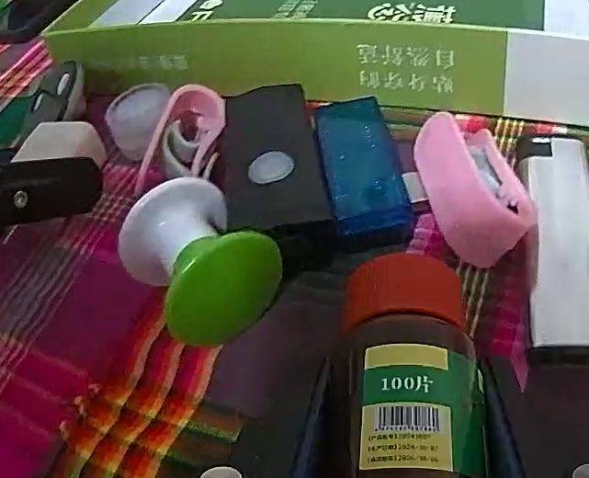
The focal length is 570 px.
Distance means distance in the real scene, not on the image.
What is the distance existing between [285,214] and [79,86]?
5.05 inches

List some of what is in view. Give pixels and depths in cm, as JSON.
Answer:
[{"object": "silver lighter", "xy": [564, 246], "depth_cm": 13.1}, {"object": "brown pill bottle", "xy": [413, 394], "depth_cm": 9.2}, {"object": "blue stick", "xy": [364, 174], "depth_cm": 15.5}]

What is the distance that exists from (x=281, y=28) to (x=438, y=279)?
114 millimetres

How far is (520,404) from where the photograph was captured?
89 millimetres

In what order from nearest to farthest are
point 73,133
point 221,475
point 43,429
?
point 221,475 → point 43,429 → point 73,133

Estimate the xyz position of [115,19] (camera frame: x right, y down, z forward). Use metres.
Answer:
(-0.098, -0.113, 0.273)

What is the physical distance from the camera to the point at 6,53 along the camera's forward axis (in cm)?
32.7

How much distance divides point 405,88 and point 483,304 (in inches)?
3.38

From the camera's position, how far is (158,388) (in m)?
0.142

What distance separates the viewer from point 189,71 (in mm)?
218

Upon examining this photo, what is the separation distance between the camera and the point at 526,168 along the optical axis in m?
0.151

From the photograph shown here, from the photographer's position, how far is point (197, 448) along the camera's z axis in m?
0.128

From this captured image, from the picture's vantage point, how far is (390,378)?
0.095 m

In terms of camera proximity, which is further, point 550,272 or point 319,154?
point 319,154

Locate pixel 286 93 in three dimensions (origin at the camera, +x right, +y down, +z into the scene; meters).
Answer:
(-0.003, -0.047, 0.180)

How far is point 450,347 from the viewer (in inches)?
3.94

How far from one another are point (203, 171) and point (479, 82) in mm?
94

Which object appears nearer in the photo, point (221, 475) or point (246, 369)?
point (221, 475)
